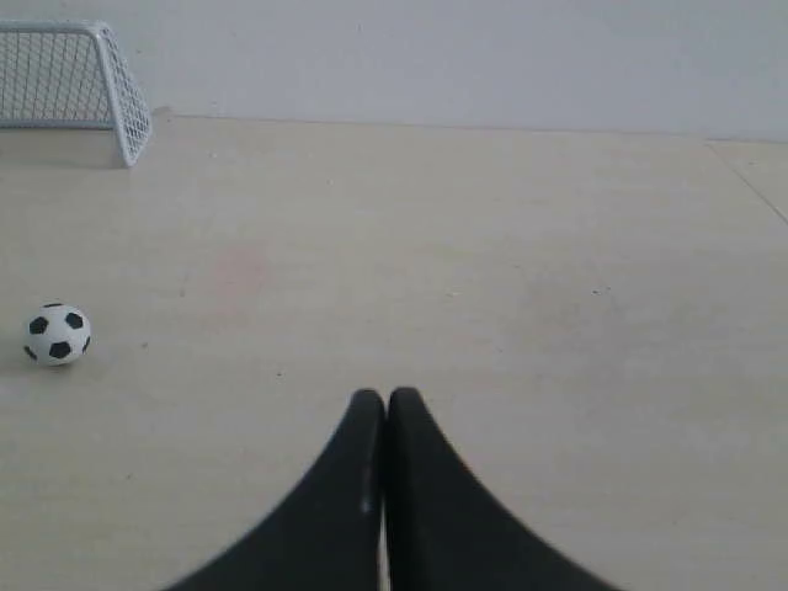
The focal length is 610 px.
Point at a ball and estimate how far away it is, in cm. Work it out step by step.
Pixel: (58, 334)
Edges: (52, 366), (64, 304)
Size in the image = sqrt((64 - 52)**2 + (366 - 304)**2) = 63 px
True size ~ 3.7 cm
Depth = focal length * true size / size in the image = 610 * 3.7 / 63 = 35.8 cm
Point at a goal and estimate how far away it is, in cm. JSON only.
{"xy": [74, 79], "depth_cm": 59.7}
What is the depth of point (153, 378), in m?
0.352
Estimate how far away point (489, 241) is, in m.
0.483
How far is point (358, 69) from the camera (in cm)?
62.6
